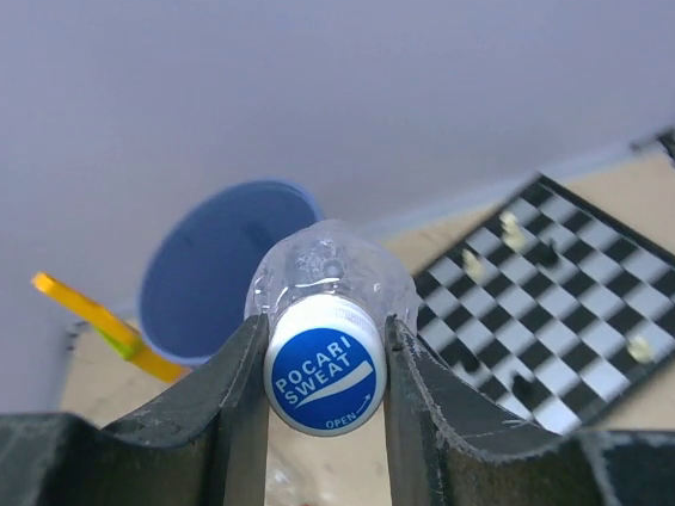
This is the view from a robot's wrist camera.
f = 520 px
Estimate how far the spot at (170, 11) lies from the spot at (121, 23) in the physical scene. Reply in plain English.
Answer: Between the spot at (121, 23) and the spot at (170, 11), the distance is 2.4 inches.
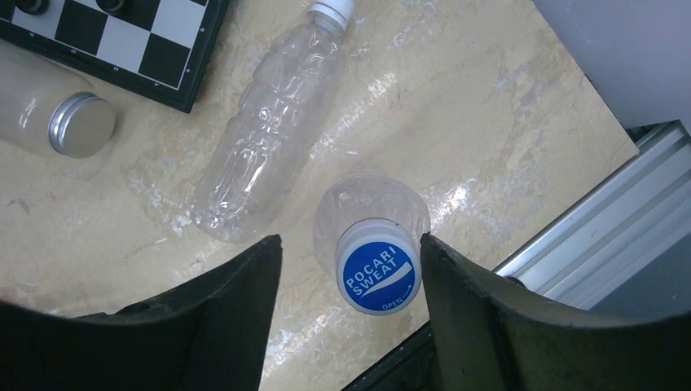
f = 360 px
Estimate how far the spot at (447, 316) lies from the spot at (133, 186) in the physical scene. Reply in plain English.
Answer: Between the spot at (133, 186) and the spot at (447, 316), the distance is 12.5 inches.
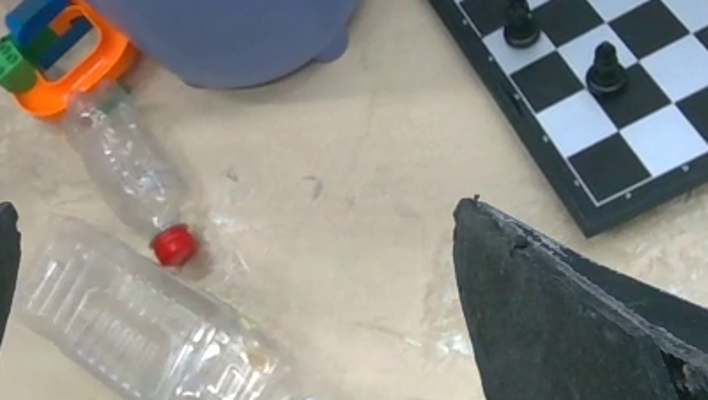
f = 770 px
Estimate how far the spot at (487, 323) lies from the spot at (634, 337) in the physical scene. Reply in plain English.
Answer: Between the spot at (634, 337) and the spot at (487, 323), the distance is 1.8 inches.
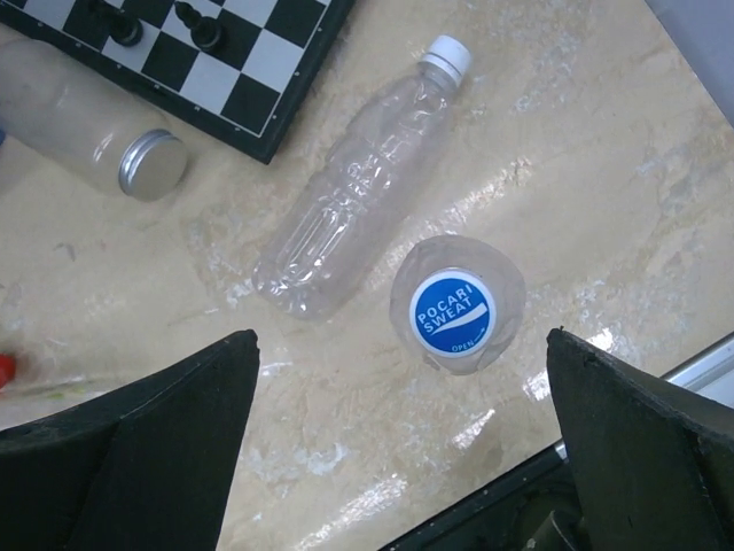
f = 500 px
Estimate how far the spot at (594, 437) lies from the spot at (82, 479) in the physical scene. Reply in plain English.
Answer: Between the spot at (82, 479) and the spot at (594, 437), the distance is 3.9 inches.
